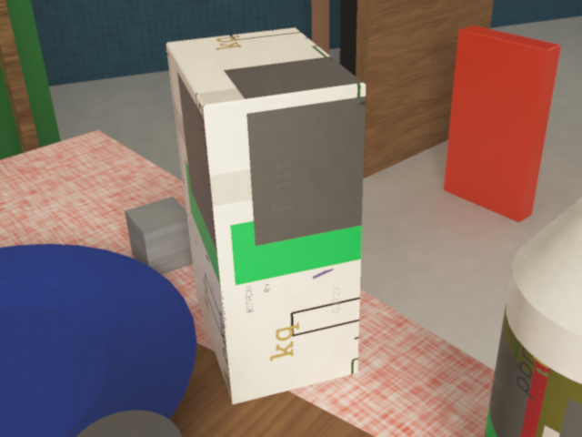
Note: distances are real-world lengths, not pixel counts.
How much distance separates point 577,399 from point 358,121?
0.136 m

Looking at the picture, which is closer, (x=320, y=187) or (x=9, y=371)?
(x=320, y=187)

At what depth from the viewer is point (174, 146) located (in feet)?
8.996

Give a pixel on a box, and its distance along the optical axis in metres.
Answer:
(272, 205), 0.294 metres

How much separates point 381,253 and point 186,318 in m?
1.695

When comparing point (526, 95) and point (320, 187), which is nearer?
point (320, 187)

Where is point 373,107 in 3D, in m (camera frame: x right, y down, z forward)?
(0.280, -0.375, 2.338)

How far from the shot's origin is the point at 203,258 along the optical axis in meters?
0.350

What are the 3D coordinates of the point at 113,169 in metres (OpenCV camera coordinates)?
(-0.149, -0.041, 0.577)

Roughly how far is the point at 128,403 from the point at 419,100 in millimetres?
2290

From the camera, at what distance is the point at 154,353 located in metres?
0.360

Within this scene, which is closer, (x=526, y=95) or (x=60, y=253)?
(x=60, y=253)

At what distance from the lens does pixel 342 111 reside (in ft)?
0.926

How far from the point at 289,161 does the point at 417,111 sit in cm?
230.3

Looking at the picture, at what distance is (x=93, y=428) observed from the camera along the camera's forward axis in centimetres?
18.1

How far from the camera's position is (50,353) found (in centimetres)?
37.4

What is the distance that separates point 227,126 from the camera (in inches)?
10.62

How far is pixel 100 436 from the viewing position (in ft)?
0.587
